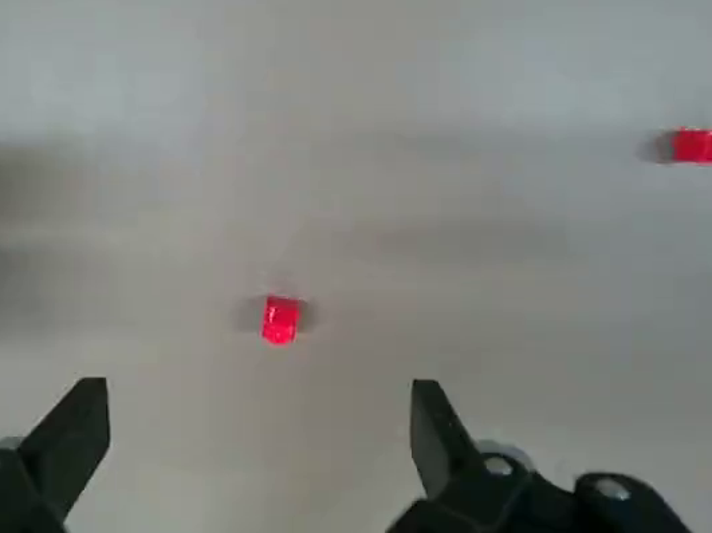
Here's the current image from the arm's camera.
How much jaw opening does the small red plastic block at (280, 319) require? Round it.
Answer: It measures about 4 cm.
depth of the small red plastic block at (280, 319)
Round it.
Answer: Around 51 cm.
